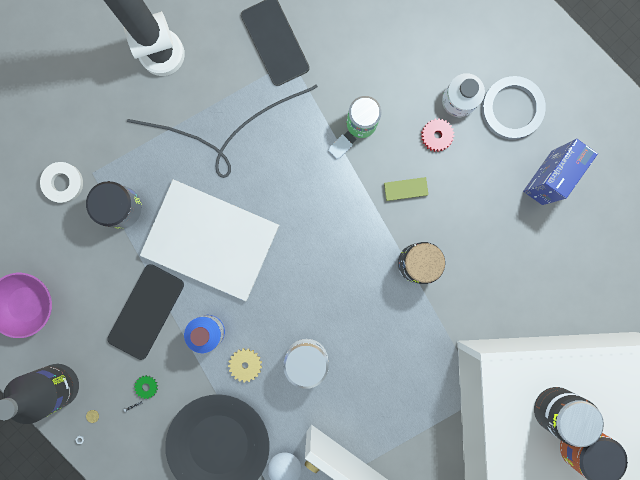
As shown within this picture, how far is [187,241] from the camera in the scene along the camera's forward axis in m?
1.767

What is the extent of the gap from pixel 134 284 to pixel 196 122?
30.1 centimetres

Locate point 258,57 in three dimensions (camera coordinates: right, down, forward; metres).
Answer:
(-0.107, -0.318, 1.799)

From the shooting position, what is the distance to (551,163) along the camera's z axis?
169.3 cm

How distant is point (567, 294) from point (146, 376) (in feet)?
2.434

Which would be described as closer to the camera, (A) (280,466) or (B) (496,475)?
(B) (496,475)

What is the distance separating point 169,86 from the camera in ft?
5.896

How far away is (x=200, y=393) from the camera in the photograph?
1783mm

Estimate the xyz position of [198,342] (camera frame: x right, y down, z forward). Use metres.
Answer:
(-0.196, 0.165, 1.663)

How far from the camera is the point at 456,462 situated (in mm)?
1781

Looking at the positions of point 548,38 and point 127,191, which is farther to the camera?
point 548,38

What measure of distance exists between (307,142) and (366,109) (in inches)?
6.64

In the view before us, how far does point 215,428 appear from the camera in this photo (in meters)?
1.777

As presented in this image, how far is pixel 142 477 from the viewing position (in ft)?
5.839

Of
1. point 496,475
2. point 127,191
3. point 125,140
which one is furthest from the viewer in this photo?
point 125,140

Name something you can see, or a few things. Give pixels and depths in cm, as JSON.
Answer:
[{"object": "box", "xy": [560, 172], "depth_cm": 161.6}, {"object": "bottle", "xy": [39, 394], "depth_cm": 157.5}]

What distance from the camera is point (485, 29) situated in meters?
1.800

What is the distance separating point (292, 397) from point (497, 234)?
17.88 inches
